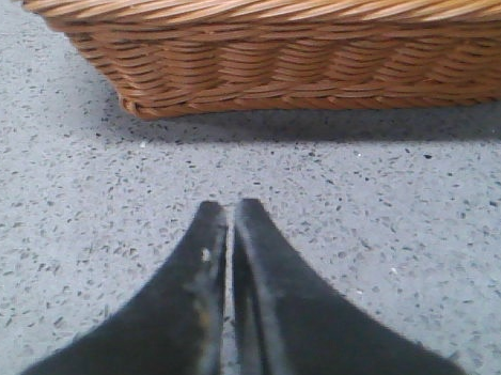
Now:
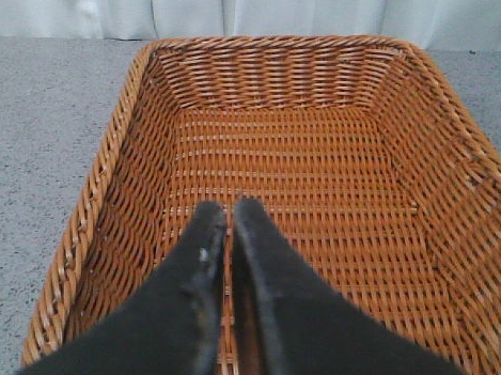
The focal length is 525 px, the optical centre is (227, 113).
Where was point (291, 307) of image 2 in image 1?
on the gripper
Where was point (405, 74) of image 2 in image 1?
out of view
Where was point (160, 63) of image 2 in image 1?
out of view
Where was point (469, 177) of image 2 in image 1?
out of view
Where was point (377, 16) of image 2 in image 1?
out of view
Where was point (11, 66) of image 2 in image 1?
out of view
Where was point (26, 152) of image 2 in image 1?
out of view
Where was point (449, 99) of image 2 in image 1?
out of view
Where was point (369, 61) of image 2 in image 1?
out of view
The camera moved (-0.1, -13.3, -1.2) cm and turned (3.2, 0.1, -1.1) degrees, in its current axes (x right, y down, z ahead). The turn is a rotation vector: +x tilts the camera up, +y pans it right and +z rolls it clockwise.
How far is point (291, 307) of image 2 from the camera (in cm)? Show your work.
Match in image 1: it moves with the camera, so can't triangulate
Depth by eye ≈ 6.9 cm
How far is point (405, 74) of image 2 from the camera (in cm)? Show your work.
Match in image 1: out of view, so can't triangulate
Depth by eye ≈ 43.3 cm
